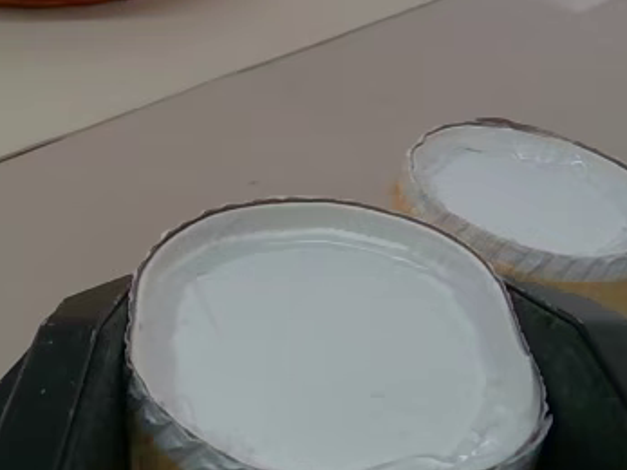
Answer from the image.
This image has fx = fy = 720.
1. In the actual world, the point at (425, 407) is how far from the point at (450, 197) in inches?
3 in
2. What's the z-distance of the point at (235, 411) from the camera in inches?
3 in
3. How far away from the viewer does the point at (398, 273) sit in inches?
4 in
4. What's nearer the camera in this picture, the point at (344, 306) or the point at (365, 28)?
the point at (344, 306)
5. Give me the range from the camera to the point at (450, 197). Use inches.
6 in
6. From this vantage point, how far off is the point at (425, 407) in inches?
3 in
